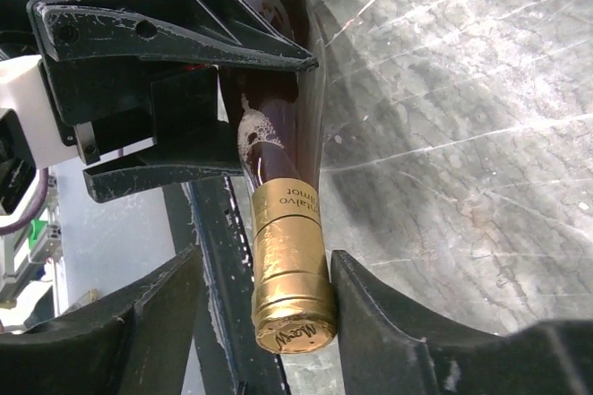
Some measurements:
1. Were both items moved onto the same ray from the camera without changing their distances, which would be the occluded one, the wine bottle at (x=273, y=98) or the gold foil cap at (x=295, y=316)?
the wine bottle
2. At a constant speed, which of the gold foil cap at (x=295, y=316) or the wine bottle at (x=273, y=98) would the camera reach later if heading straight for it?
the wine bottle
